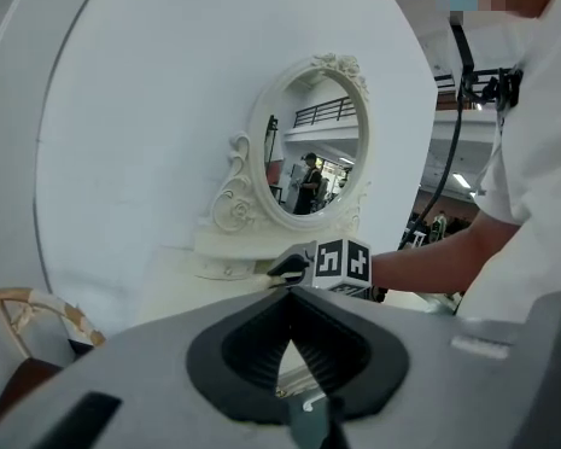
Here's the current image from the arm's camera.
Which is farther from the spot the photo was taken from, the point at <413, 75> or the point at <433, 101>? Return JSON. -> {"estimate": "point at <433, 101>"}
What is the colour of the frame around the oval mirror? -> The frame around the oval mirror is white.
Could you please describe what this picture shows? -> A wide-angle view from a gripper-mounted camera shows a person's arm beside a cube with black-and-white markers, in front of a pale dressing table with an ornate oval mirror.
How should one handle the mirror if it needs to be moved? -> Gently, supporting the frame with both hands.
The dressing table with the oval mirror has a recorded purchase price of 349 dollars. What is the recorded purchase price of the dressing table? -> 349 dollars.
